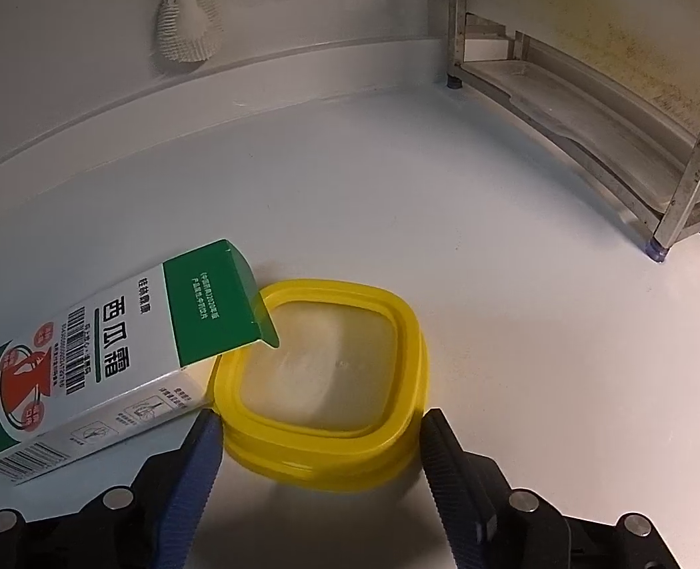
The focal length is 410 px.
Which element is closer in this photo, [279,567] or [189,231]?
[279,567]

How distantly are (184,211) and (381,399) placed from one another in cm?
15.0

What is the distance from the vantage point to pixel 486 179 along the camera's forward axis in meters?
0.21

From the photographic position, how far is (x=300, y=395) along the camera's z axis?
13.1cm

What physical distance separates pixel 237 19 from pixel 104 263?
0.609ft

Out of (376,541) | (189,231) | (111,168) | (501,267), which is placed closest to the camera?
(376,541)

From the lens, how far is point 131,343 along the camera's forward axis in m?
0.11

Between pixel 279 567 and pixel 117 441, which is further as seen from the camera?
pixel 117 441

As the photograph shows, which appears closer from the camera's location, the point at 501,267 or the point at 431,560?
the point at 431,560

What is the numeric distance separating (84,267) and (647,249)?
0.980 feet

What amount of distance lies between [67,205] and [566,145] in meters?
0.32

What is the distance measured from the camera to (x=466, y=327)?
15.1 centimetres

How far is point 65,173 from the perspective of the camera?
0.808 ft

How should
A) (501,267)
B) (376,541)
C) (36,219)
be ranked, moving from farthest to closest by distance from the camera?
1. (36,219)
2. (501,267)
3. (376,541)

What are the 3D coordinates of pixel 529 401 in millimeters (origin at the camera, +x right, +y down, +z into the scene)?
(63, 39, 129)

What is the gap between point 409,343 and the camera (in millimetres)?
129

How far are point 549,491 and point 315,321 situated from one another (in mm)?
102

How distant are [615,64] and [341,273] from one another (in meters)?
0.18

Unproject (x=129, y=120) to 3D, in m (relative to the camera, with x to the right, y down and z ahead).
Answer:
(-0.154, -0.122, 0.246)

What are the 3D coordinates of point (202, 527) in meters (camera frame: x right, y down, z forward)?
(-0.045, 0.074, 0.103)

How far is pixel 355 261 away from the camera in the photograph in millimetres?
175

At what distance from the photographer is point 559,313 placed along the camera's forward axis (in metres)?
0.15

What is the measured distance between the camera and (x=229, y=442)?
11.2 cm
